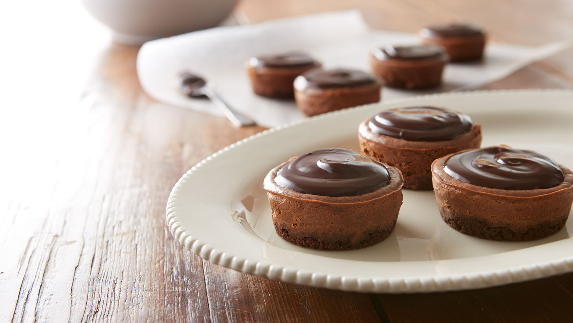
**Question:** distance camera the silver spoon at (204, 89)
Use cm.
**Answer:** 65.4

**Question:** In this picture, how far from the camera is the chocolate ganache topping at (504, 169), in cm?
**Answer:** 39.1

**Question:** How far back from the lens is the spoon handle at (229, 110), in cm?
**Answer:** 60.8

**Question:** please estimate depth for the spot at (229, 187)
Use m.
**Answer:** 0.423

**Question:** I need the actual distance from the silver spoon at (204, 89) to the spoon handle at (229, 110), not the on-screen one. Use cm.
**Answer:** 5.5

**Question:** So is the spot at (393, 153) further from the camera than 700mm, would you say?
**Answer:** No

